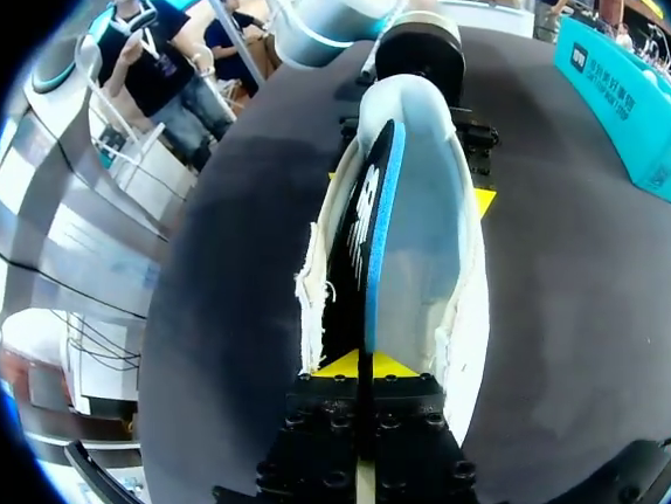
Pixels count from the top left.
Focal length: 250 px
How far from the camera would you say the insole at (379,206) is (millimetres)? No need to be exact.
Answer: 94 mm
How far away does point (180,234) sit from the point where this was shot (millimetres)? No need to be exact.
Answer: 305 mm
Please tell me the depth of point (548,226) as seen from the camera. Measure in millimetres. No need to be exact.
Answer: 156 mm
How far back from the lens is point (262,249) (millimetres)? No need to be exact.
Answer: 240 mm
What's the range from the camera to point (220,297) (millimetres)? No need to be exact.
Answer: 234 mm
